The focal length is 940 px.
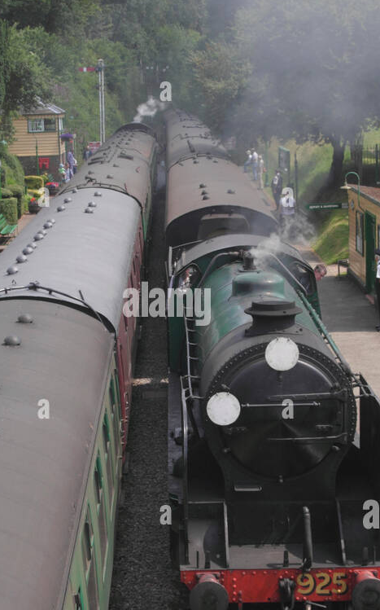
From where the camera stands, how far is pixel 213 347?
9.44m

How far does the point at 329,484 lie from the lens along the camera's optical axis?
885 centimetres

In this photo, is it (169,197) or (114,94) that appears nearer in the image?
(169,197)

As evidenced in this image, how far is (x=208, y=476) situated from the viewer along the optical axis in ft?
30.7

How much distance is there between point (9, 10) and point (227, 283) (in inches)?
2281

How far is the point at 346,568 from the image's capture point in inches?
335

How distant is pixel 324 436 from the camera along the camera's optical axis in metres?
8.51

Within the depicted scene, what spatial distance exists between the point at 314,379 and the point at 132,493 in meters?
4.91

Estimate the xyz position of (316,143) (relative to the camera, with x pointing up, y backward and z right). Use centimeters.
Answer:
(583, -3441, 460)

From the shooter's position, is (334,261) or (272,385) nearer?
(272,385)

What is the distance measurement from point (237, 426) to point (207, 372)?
0.82 meters

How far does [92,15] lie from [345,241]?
52.7 metres

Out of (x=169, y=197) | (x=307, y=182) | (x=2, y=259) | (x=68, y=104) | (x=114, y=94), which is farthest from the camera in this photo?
(x=114, y=94)

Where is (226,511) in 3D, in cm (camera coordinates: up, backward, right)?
(-195, -884, 35)

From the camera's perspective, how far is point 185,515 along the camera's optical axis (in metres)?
8.63

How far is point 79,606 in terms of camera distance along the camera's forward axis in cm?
618

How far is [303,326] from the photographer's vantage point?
9.16 meters

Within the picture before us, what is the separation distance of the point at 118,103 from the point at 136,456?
195ft

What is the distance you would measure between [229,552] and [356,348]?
1074 centimetres

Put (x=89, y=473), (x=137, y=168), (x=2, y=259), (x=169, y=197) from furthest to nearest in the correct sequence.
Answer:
(x=137, y=168)
(x=169, y=197)
(x=2, y=259)
(x=89, y=473)

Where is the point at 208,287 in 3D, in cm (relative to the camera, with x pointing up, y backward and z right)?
(20, -1130, 22)

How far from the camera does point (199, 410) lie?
917cm

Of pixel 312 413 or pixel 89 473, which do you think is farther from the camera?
pixel 312 413
